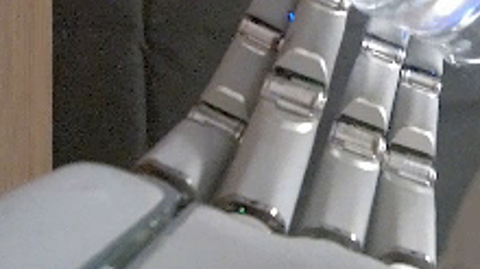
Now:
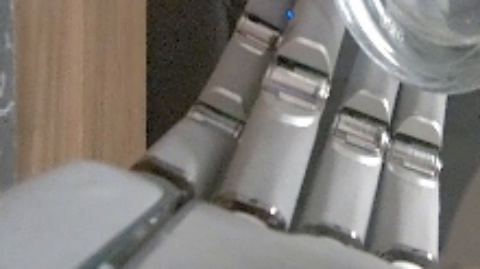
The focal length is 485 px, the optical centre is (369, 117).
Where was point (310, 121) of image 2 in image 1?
moved
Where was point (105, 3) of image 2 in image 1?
out of view
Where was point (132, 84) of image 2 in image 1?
[33, 138]
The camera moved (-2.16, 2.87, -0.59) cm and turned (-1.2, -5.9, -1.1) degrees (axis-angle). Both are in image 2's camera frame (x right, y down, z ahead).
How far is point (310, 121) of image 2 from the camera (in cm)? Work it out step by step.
In image 1: it moved, so can't triangulate
Depth by eye ≈ 12.0 cm
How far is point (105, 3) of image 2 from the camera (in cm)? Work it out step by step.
In image 1: out of view, so can't triangulate
Depth by eye ≈ 34.5 cm
